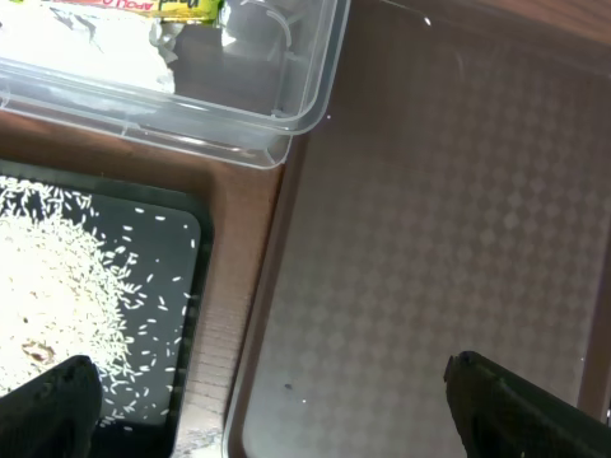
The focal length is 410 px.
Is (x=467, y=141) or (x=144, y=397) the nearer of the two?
(x=144, y=397)

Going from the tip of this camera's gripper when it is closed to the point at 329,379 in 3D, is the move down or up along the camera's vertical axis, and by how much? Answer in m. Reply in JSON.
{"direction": "down", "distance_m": 0.082}

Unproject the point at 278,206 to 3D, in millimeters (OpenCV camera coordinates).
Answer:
(-22, -17, 315)

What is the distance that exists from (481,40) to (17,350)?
0.434 meters

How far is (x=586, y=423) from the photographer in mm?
66

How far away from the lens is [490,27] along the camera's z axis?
359mm

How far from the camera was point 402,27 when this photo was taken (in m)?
0.342

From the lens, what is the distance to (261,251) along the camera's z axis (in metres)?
0.313

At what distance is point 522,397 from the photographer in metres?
0.074

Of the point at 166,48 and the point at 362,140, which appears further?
the point at 362,140

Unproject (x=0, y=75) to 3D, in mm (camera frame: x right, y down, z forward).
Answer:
(-189, -95, 239)

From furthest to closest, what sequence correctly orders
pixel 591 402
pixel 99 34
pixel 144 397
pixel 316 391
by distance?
pixel 591 402, pixel 316 391, pixel 144 397, pixel 99 34

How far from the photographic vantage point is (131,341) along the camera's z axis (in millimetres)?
289

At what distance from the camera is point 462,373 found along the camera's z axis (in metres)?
0.093

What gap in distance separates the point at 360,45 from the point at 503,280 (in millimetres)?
224

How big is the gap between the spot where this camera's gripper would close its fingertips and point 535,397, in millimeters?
53

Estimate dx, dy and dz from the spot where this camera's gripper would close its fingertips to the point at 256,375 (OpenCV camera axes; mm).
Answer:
(-28, 77, 213)

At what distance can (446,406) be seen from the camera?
1.112 ft

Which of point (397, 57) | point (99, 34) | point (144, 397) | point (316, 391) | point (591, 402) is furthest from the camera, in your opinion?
point (591, 402)

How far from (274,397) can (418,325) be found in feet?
0.414

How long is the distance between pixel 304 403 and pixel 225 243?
136 millimetres

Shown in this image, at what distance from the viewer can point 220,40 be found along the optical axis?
0.307 metres

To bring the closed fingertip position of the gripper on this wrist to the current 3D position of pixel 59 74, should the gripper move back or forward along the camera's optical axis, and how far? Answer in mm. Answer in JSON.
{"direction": "forward", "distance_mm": 117}

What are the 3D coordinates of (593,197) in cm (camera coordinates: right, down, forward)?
(24.6, -2.7, 37.4)

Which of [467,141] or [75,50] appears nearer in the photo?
[75,50]

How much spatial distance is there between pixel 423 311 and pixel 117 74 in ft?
0.929

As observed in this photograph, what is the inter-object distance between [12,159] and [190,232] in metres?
0.137
